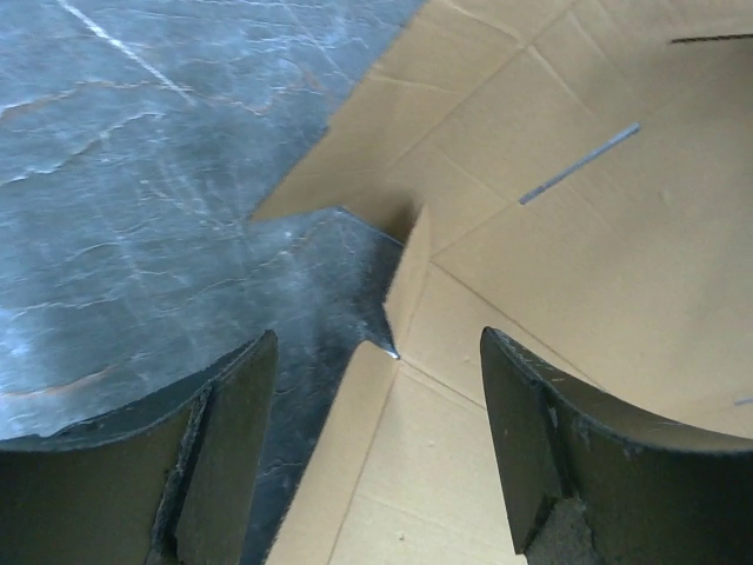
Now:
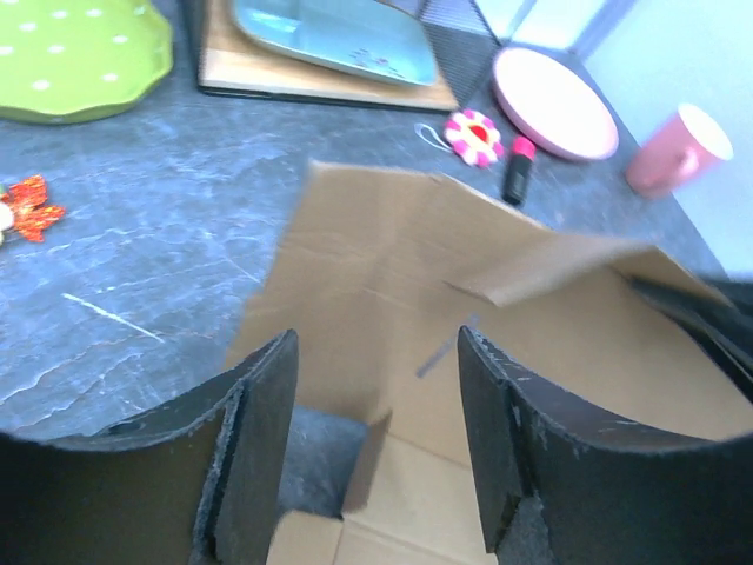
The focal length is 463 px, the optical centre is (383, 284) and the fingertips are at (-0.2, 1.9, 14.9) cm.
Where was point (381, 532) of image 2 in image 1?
[436, 378]
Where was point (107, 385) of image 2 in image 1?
[113, 150]
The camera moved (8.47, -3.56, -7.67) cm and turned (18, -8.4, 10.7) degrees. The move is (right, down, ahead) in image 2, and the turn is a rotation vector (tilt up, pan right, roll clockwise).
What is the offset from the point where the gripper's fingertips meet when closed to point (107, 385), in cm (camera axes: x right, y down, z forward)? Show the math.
In image 1: (113, 150)
Lens distortion: small
Without the rotation = (113, 150) rotated by (-18, 8.4, -10.7) degrees = (197, 344)
Disparity in x = 197 - 107 = 90 px
Pixels from centre = 197 - 383 = -186 px
Depth = (focal length * move right - pixels from centre * move ahead) / disparity = (463 * 8.47 - (-186) * (-7.67)) / 90 = (3921.61 - 1426.62) / 90 = 2494.99 / 90 = 27.7 cm
Right of the camera: about -16.7 cm
Down from the camera: about 6.1 cm
From the fingertips = (right, down, depth) - fingertips = (-16.7, 6.1, 27.7) - (-0.2, 1.9, 14.9) = (-16.5, 4.2, 12.8) cm
Would the fingertips close on that exact spot? no
